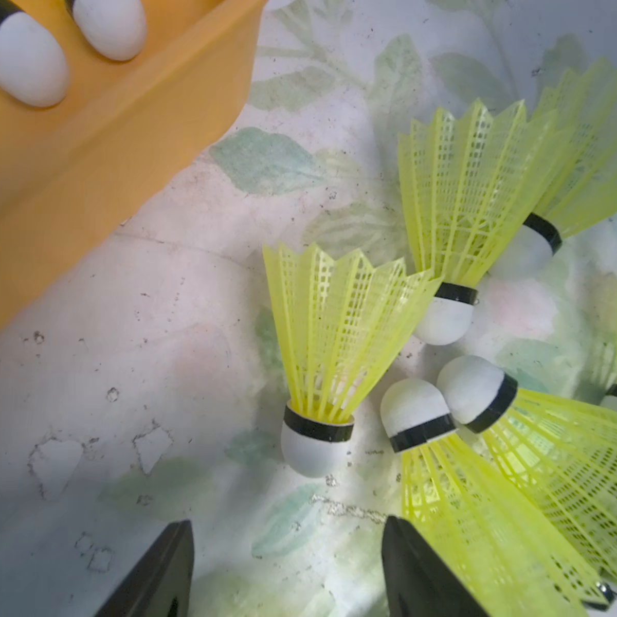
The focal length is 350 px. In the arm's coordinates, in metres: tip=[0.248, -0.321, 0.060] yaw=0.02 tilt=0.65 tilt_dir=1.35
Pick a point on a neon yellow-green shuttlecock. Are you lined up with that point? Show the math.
Neon yellow-green shuttlecock: pixel (478, 165)
Where the gripper would land, going straight down: (267, 481)
Gap right in the image: about 0.078 m
Gap up in the image: about 0.115 m
Image right, in the arm's axes = (cos(yaw), sin(yaw)) = (cos(0.02), sin(0.02)) = (1.000, 0.020)
Image up, in the arm's axes = (-sin(yaw), cos(yaw)) = (-0.020, 1.000)
Move = gap right * image right + gap up * image up = 0.078 * (1.000, 0.020) + 0.115 * (-0.020, 1.000) = (0.076, 0.117) m
Target = tip + move = (0.248, -0.321) + (0.076, 0.117) = (0.324, -0.204) m
Distance to move = sqrt(0.076^2 + 0.117^2) = 0.140 m
Lined up (within 0.02 m)? 0.140 >= 0.02, so no
